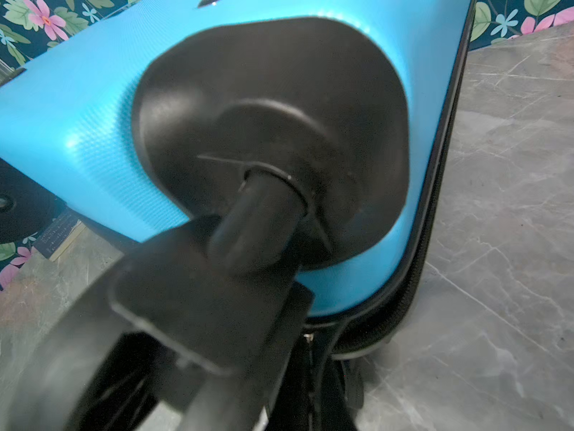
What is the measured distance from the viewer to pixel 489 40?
33.2 centimetres

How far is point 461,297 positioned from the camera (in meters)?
0.18

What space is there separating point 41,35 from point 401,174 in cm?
76.5

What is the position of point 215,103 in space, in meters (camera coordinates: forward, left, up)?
(0.063, 0.018, 0.027)

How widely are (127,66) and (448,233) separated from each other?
252 mm

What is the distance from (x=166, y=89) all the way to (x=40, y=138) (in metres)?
0.05

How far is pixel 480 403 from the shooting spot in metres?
0.15

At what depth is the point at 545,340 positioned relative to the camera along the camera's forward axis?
151mm

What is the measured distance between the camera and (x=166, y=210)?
9.4 centimetres

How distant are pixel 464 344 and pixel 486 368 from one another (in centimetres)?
1.7

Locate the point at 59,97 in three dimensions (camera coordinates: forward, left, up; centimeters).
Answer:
(9.6, 8.3, 4.1)

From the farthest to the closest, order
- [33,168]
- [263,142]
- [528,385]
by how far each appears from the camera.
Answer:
1. [528,385]
2. [33,168]
3. [263,142]

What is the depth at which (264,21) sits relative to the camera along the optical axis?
0.208ft

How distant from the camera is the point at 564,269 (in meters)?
0.16

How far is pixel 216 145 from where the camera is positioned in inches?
2.65

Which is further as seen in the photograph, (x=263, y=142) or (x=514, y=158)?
(x=514, y=158)

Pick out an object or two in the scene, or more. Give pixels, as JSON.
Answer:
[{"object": "blurred black wheel fork", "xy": [209, 298]}]

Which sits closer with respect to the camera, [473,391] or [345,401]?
[345,401]
